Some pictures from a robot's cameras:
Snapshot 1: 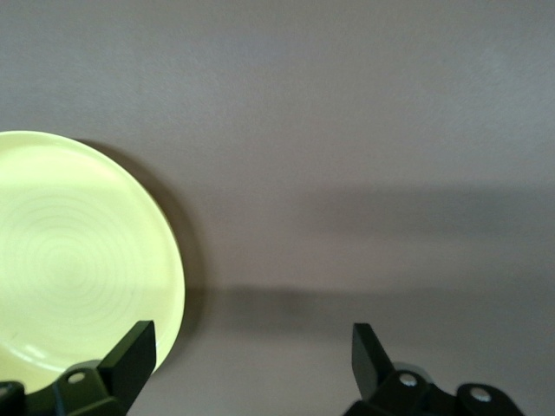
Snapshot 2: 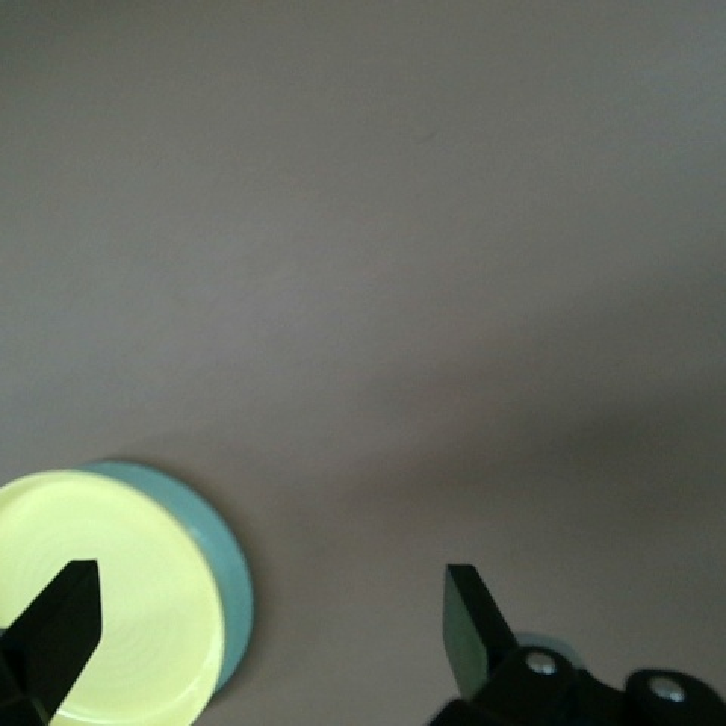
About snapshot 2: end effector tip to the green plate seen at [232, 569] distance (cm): 21
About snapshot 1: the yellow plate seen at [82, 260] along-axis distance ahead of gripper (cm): 7
